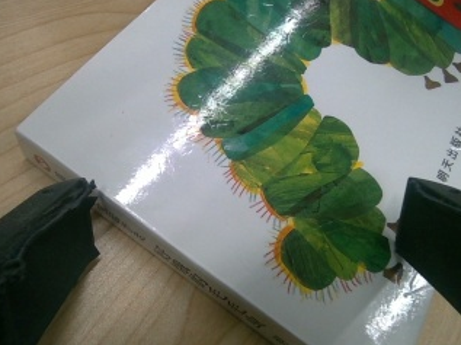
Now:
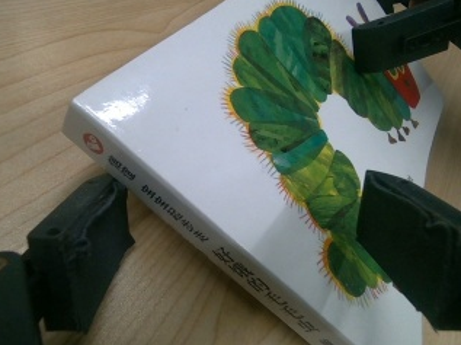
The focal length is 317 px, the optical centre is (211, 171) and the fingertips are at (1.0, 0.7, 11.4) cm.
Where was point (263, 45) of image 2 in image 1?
[231, 12]
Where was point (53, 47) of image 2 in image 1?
[26, 34]
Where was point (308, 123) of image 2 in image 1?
[285, 91]
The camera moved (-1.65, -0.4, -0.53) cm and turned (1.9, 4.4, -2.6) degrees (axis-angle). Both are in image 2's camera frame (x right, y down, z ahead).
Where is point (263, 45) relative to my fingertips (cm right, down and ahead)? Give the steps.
Match in image 1: (231, 12)
Lens distortion: small
Without the rotation = (231, 12) rotated by (-1.9, -4.4, 2.6) degrees = (213, 26)
Disparity in x = 213 − 263 = -50 px
Pixels from centre = 213 − 211 = 2 px
Depth = (focal length × move right − pixels from centre × move ahead) ÷ disparity = (317 × (-1.65) − 2 × (-0.53)) ÷ (-50) = (-523.05 − (-1.06)) ÷ (-50) = -521.99 ÷ (-50) = 10.4 cm
Right of the camera = (x − centre x) × depth ÷ focal length = (263 − 211) × 10.4 ÷ 317 = 1.7 cm
Down from the camera = (y − centre y) × depth ÷ focal length = (45 − 171) × 10.4 ÷ 317 = -4.1 cm
Offset = (right, down, depth) − fingertips = (1.7, -4.1, 10.4) − (1.0, 0.7, 11.4) = (0.7, -4.8, -1.0) cm
Between the fingers? no
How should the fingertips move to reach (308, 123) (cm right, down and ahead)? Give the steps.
Match in image 1: (285, 91)
Lens distortion: small
Without the rotation = (285, 91) rotated by (-1.9, -4.4, 2.6) degrees = (262, 106)
Disparity in x = 262 − 308 = -46 px
Pixels from centre = 262 − 211 = 51 px
Depth = (focal length × move right − pixels from centre × move ahead) ÷ disparity = (317 × (-1.65) − 51 × (-0.53)) ÷ (-46) = (-523.05 − (-27.03)) ÷ (-46) = -496.02 ÷ (-46) = 10.8 cm
Right of the camera = (x − centre x) × depth ÷ focal length = (308 − 211) × 10.8 ÷ 317 = 3.3 cm
Down from the camera = (y − centre y) × depth ÷ focal length = (123 − 171) × 10.8 ÷ 317 = -1.6 cm
Offset = (right, down, depth) − fingertips = (3.3, -1.6, 10.8) − (1.0, 0.7, 11.4) = (2.3, -2.3, -0.6) cm
Between the fingers? no
